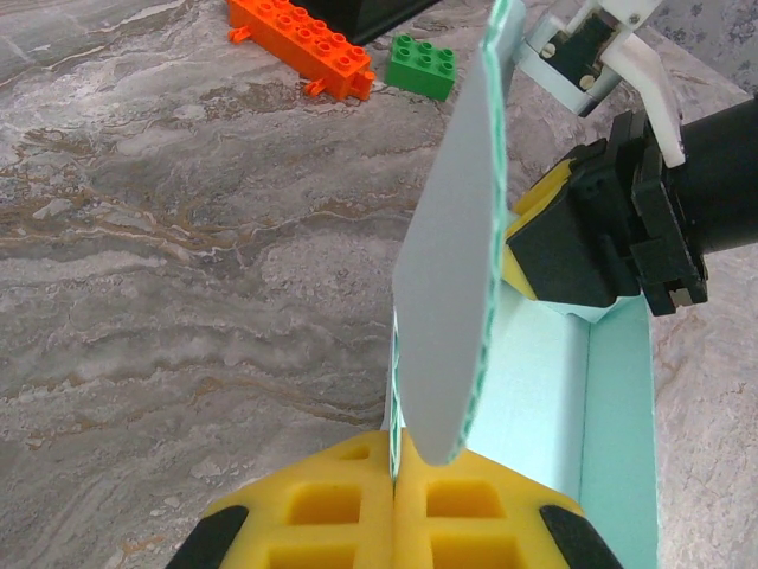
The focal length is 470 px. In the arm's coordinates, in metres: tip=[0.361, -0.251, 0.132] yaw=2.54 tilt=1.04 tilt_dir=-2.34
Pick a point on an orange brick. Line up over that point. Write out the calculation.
Orange brick: at (302, 42)
Going straight down, the gripper lands at: (391, 460)
Error right in the picture ≈ -0.035 m
Error up in the picture ≈ 0.274 m
Picture right, in the arm's axes = (cos(yaw), sin(yaw)) = (cos(2.54), sin(2.54)) = (-0.824, 0.566)
Picture up, in the arm's axes = (-sin(yaw), cos(yaw)) = (-0.566, -0.824)
Move = error right · picture right + error up · picture up = -0.035 · (-0.824, 0.566) + 0.274 · (-0.566, -0.824) = (-0.126, -0.246) m
New position = tip + move = (0.361, -0.251) + (-0.126, -0.246) = (0.235, -0.497) m
Length of the move = √((-0.126)² + (-0.246)²) = 0.276 m
Lined up to begin with (within 0.02 m)? 0.276 ≥ 0.02, so no
